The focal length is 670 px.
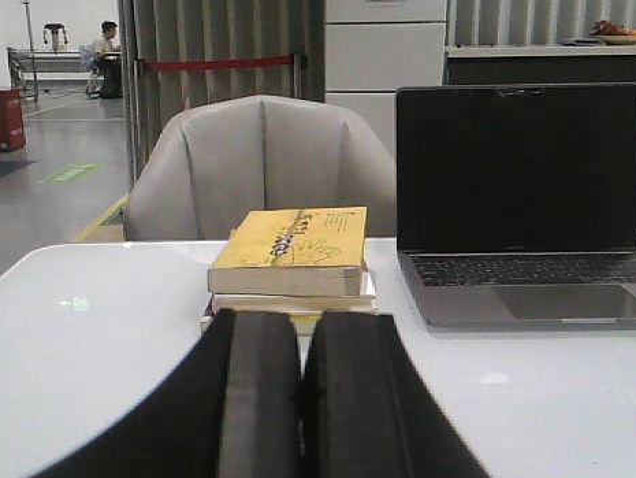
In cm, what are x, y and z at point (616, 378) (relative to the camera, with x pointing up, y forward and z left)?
(-11.2, 55.6, -24.1)

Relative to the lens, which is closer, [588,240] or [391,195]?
[588,240]

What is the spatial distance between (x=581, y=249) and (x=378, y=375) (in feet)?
2.646

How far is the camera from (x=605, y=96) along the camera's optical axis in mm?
820

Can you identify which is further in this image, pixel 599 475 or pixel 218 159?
pixel 218 159

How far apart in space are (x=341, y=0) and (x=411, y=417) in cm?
327.7

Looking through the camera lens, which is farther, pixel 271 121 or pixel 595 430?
pixel 271 121

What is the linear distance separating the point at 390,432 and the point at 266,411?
17 millimetres

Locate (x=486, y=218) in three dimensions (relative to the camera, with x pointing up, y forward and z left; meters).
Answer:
(0.026, 0.834, -0.208)

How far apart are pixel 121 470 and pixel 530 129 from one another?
2.670 feet

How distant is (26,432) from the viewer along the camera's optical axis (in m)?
0.488

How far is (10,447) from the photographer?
18.58 inches

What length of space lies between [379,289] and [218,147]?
1.734 ft

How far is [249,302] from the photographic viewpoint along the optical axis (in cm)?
63.4

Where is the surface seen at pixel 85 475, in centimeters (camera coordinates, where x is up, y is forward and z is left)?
(-2.5, 7.2, 2.5)

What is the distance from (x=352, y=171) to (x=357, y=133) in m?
0.076

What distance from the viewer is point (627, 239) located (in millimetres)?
843

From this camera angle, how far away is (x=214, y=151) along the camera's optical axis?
116.1cm

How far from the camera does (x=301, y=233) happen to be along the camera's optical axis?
725mm

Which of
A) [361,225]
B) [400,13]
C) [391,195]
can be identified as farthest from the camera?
[400,13]

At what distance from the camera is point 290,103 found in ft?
4.019

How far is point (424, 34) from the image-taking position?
125.30 inches

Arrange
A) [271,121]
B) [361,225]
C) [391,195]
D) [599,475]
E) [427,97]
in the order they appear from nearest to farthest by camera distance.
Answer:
[599,475] → [361,225] → [427,97] → [391,195] → [271,121]
